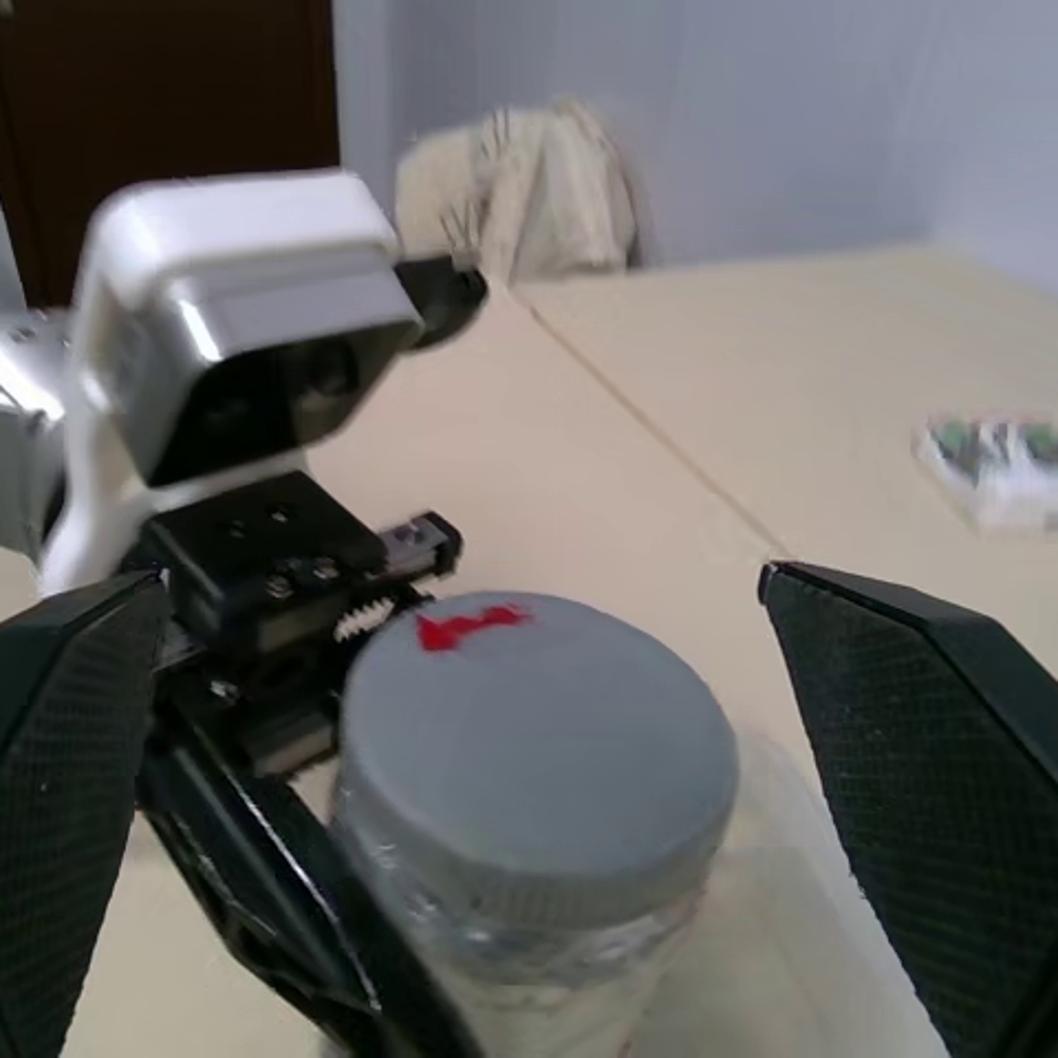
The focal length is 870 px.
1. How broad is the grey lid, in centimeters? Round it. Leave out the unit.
4
